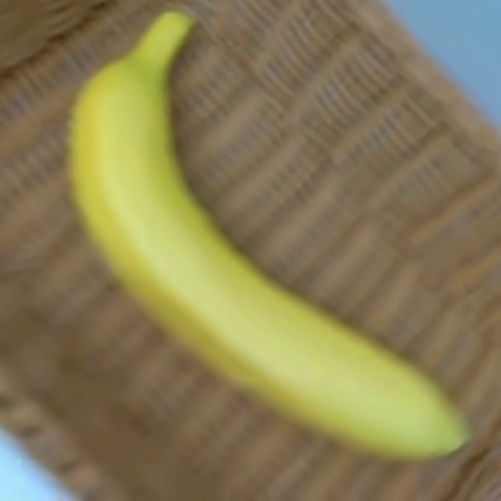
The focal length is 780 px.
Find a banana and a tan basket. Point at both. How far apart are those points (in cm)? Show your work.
Banana: at (262, 338), depth ≈ 26.4 cm
Tan basket: at (335, 155), depth ≈ 31.9 cm
Difference across the image ≈ 7.1 cm
Depth difference = 31.9 - 26.4 = 5.5 cm
Distance = √(difference across the image² + depth difference²) = √(7.1² + 5.5²) = 9.0 cm
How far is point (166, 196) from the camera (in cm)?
26.4
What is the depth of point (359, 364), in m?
0.28
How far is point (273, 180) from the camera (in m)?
0.32
